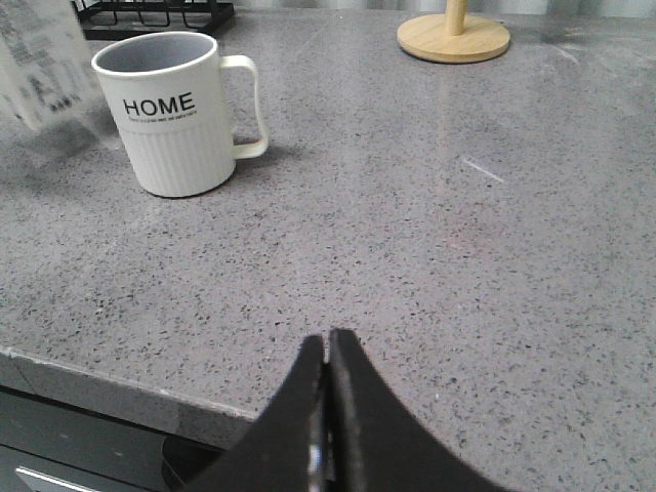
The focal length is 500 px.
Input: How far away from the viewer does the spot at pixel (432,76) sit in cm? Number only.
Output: 50.5
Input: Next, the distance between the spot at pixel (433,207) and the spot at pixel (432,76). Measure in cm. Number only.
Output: 22.0
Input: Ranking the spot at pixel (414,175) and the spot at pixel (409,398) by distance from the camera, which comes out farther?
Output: spot at pixel (414,175)
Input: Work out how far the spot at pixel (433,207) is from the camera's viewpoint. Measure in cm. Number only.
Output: 33.8
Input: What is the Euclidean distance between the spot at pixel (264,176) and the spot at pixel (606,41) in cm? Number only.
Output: 42.3
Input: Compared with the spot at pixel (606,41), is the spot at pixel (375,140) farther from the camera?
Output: nope
